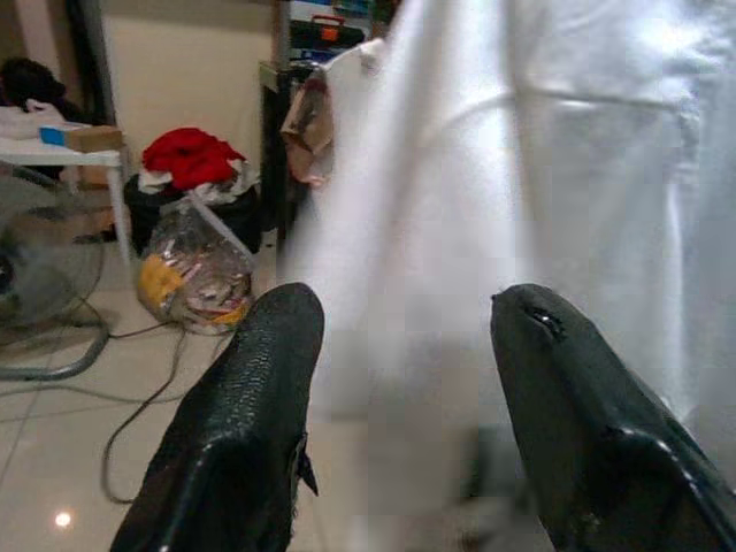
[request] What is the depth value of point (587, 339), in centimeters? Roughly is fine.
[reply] Looks like 7 cm.
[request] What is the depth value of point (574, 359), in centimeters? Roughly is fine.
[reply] Looks like 7 cm.
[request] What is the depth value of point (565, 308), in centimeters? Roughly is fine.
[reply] Looks like 8 cm.
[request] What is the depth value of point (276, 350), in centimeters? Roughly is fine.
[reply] Looks like 7 cm.
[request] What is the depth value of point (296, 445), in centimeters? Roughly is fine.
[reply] Looks like 7 cm.
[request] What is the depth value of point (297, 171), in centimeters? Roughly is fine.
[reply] Looks like 86 cm.
